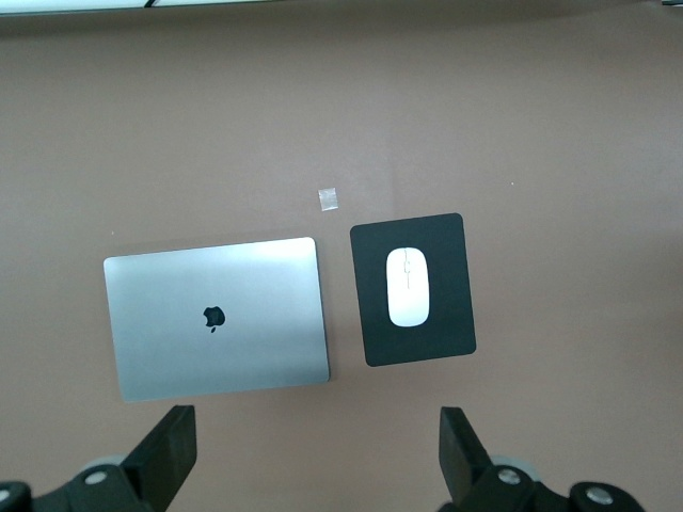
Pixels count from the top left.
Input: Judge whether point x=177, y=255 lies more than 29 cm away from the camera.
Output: Yes.
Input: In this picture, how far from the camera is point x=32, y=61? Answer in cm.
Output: 58.2 cm.
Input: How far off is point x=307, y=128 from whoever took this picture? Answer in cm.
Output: 58.9 cm.
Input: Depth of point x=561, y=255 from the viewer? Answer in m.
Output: 0.600 m.
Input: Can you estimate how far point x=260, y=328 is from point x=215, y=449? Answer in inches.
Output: 7.8 in.
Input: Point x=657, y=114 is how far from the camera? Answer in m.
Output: 0.590 m.
